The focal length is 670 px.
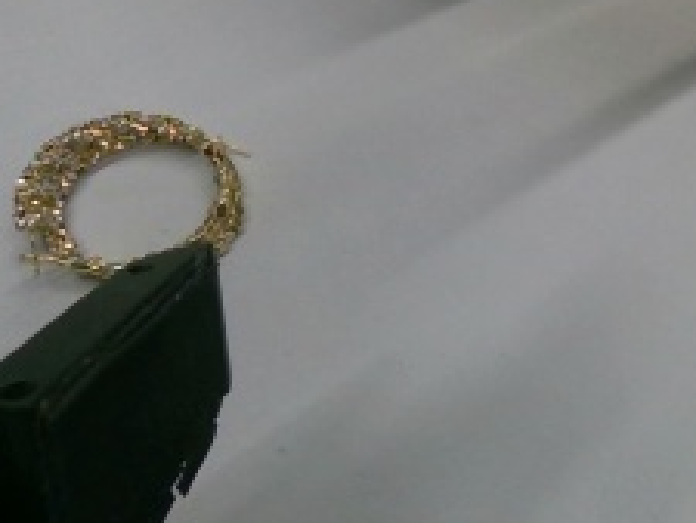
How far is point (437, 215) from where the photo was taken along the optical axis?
161mm

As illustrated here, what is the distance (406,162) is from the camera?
170mm

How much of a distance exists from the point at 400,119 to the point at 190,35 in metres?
0.07

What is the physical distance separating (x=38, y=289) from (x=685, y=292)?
14.2cm

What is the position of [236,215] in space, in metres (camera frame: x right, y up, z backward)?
(-0.025, 0.011, -0.161)

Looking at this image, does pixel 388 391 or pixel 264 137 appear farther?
pixel 264 137

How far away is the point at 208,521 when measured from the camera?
0.12 m

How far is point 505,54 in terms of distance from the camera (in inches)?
7.60

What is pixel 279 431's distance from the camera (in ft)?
0.44

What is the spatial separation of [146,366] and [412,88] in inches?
5.11

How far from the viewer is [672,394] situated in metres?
0.13

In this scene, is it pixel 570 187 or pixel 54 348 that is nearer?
pixel 54 348

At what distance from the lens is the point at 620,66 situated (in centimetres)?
19.0

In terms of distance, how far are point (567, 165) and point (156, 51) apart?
4.61 inches

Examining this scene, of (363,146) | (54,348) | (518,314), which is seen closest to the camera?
(54,348)

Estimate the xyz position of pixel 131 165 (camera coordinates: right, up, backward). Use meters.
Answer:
(-0.051, 0.023, -0.171)

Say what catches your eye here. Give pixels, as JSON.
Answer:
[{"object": "sparkly gold ring-shaped bracelet", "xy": [131, 196]}]

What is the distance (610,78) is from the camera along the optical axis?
0.19m
